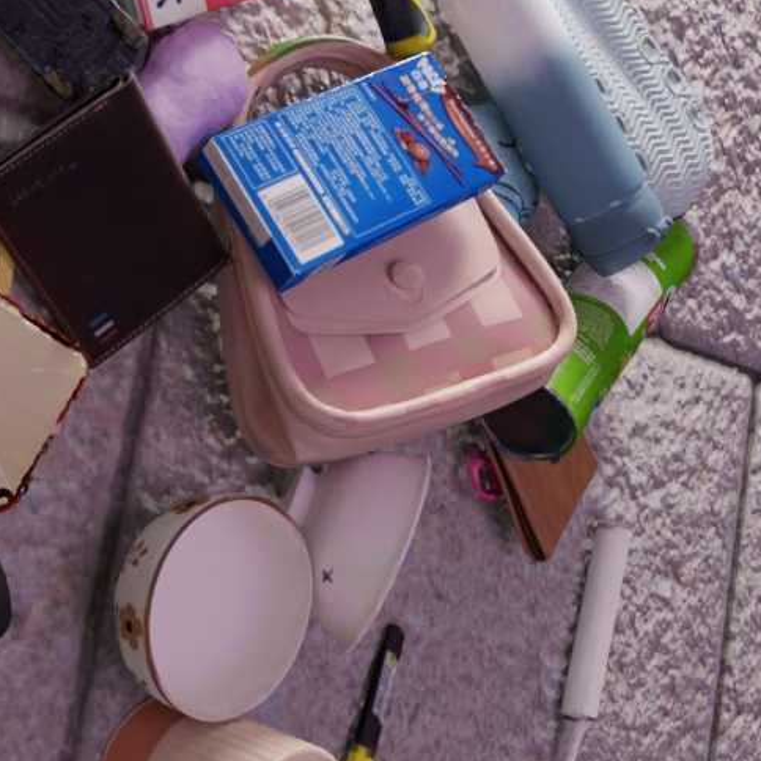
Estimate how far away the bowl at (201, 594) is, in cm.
74.7
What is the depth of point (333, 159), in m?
0.758
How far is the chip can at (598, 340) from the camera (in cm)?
97.3
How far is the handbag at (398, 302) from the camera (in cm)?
81.1
